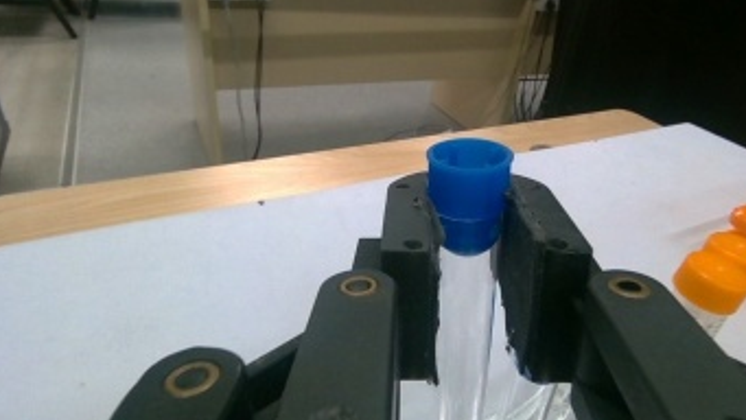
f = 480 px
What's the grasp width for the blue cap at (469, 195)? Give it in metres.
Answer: 0.016 m
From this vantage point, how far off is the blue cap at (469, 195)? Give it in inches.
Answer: 3.8 in
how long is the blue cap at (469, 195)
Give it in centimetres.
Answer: 2.5 cm
